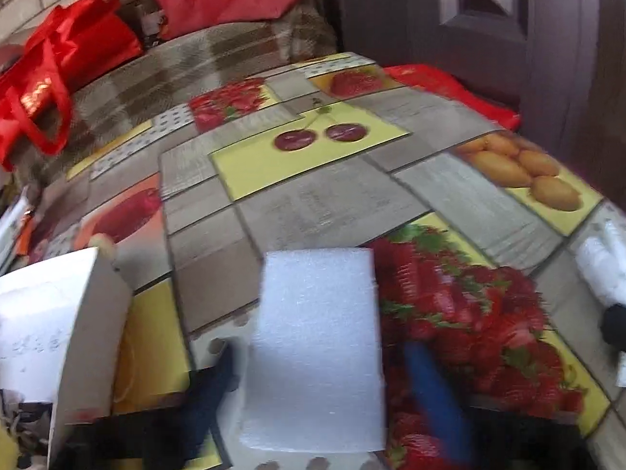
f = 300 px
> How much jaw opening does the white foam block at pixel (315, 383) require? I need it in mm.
49 mm
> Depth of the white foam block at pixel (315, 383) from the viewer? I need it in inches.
3.9 in
